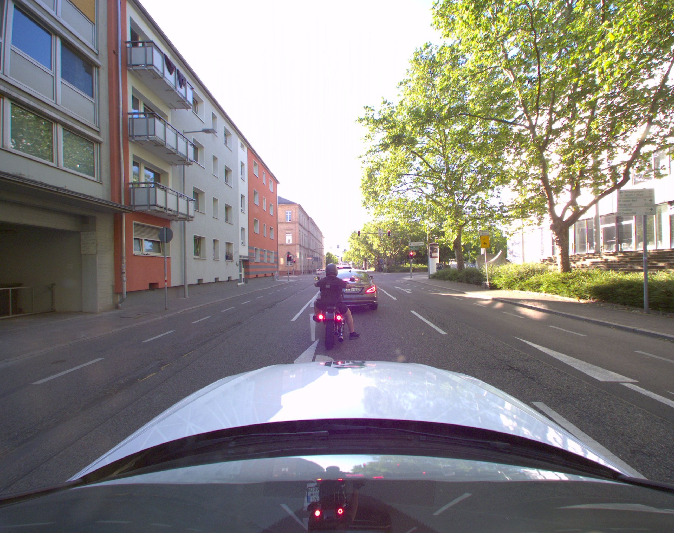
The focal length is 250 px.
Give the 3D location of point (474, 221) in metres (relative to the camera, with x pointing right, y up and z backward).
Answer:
(10.77, 3.49, -20.51)

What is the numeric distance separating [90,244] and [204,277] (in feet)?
21.3

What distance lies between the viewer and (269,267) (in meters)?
28.1

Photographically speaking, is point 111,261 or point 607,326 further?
point 111,261

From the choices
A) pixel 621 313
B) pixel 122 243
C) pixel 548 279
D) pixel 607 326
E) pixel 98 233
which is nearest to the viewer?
pixel 607 326

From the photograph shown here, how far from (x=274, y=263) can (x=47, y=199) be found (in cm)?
2286

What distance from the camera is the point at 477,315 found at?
7.65 metres

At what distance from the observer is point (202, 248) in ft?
50.5

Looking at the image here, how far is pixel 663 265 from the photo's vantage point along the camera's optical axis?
12554mm

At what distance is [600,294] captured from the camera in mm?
8771

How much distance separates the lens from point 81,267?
907 centimetres

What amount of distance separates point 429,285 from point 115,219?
1943 cm

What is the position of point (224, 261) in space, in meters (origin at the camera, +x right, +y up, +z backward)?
(-8.25, 0.23, -17.70)

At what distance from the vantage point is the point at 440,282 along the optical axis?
2129 cm

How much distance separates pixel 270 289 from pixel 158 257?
328 inches

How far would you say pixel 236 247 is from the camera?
19.7 metres

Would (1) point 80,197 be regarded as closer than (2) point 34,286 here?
Yes

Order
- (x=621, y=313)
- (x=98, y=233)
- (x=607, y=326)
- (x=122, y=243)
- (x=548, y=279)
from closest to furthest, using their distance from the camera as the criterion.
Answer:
(x=607, y=326), (x=621, y=313), (x=98, y=233), (x=122, y=243), (x=548, y=279)

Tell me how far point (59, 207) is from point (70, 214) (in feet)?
3.30

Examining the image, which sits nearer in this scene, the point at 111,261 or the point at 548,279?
the point at 111,261

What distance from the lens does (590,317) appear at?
7.14 m

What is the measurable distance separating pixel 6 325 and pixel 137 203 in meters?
5.20

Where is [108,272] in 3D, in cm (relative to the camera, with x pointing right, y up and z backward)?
(-854, -29, -925)
